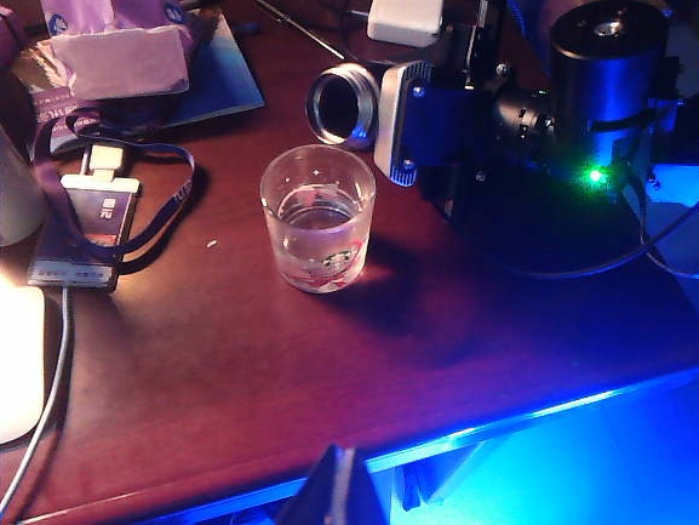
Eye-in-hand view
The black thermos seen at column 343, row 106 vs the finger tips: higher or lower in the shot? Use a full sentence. The black thermos seen at column 343, row 106 is higher in the shot.
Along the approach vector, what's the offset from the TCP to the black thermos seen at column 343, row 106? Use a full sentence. For the fingertips to be even with the black thermos seen at column 343, row 106, the arm must advance 0.293 metres.
